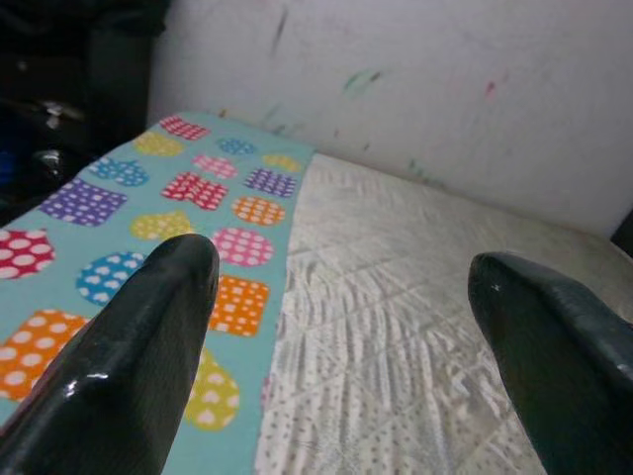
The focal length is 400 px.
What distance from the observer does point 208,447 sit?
444mm

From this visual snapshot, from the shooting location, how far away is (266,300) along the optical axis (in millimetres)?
687

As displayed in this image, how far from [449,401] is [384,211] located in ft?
2.084

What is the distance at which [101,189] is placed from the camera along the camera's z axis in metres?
0.822

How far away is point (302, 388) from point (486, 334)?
0.494 meters

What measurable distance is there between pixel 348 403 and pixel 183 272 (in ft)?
1.723

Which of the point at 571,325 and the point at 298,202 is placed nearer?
the point at 571,325

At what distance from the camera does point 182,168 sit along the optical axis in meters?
0.988

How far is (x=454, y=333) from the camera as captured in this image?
29.62 inches

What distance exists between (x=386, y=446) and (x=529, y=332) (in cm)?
50.1

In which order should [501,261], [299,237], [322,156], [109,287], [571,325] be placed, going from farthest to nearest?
[322,156] → [299,237] → [109,287] → [501,261] → [571,325]

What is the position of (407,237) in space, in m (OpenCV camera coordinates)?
(0.225, 0.000, 1.056)

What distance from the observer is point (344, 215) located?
1051mm

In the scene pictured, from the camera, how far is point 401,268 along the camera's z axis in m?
0.903

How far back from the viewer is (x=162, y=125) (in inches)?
45.34

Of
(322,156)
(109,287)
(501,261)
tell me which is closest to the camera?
(501,261)

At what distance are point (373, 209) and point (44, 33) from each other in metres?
0.919

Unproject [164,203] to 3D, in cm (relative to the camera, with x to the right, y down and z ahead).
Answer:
(-32.9, -7.1, 84.6)

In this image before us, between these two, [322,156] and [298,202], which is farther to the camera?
[322,156]

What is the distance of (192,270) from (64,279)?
62.8 cm

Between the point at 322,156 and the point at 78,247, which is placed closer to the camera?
the point at 78,247

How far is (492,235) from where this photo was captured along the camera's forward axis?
1248 millimetres

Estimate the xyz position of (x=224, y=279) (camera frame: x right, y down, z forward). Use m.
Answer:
(-0.169, 0.074, 0.701)
